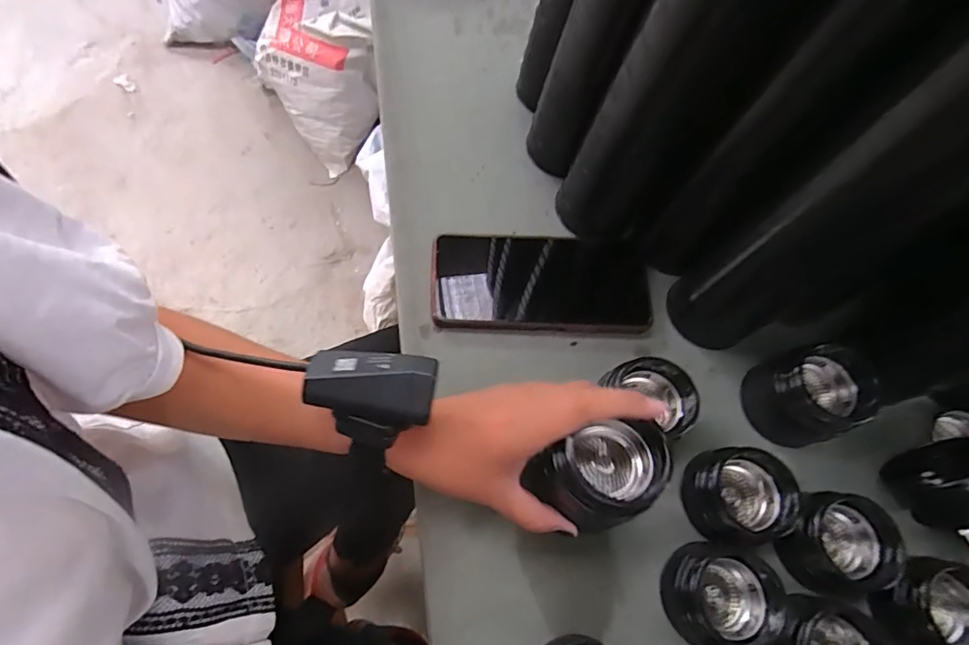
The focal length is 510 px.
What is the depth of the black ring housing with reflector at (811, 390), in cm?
34.5
